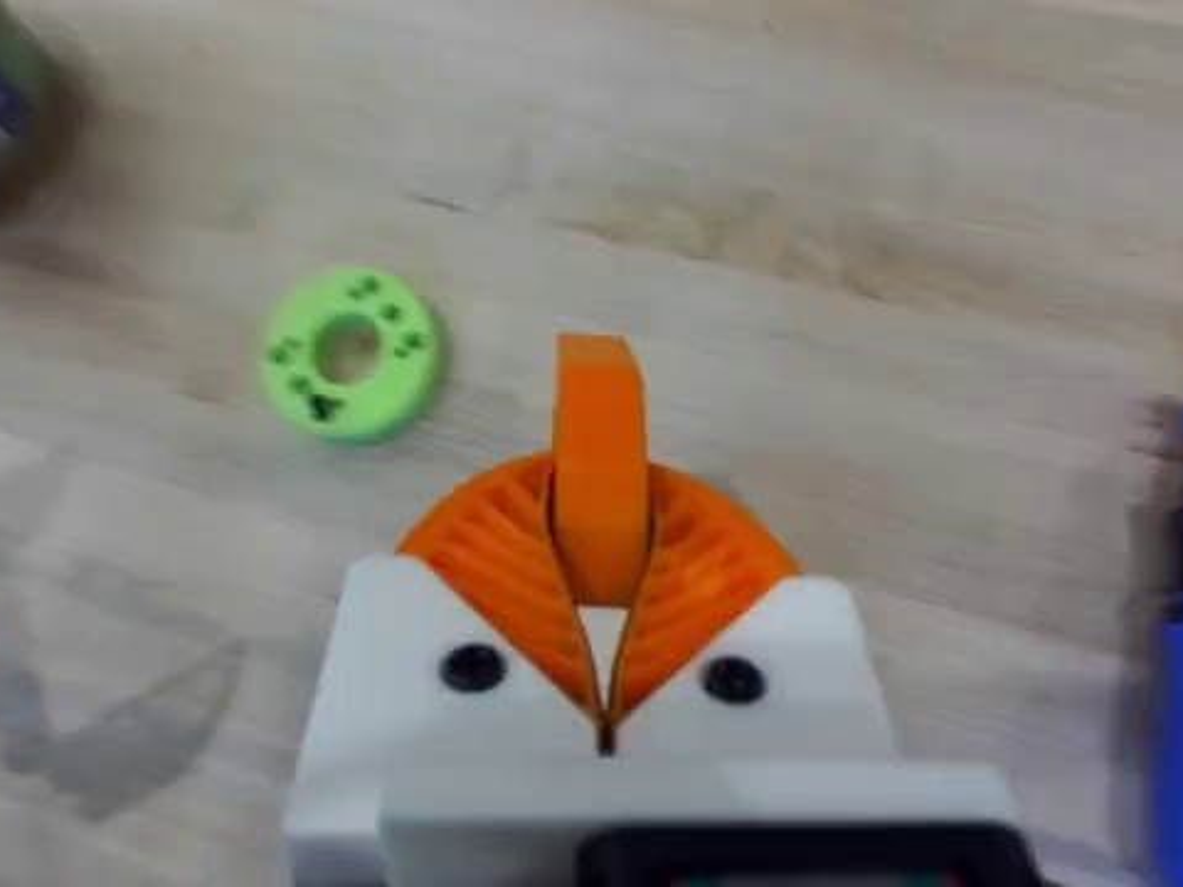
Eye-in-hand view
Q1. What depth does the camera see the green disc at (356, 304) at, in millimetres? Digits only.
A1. 452

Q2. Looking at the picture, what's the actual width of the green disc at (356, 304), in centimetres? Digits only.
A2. 9.2

